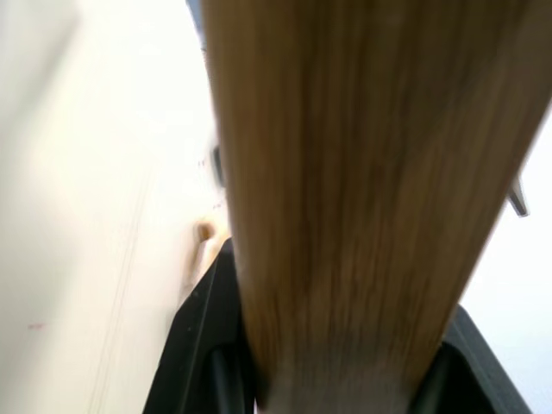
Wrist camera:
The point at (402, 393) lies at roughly 6.2 centimetres from the camera.
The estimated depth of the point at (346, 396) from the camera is 6.2 centimetres.
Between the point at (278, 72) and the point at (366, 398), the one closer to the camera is the point at (278, 72).
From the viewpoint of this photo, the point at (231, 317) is 6.0 centimetres away.
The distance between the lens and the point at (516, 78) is 3.7 centimetres.
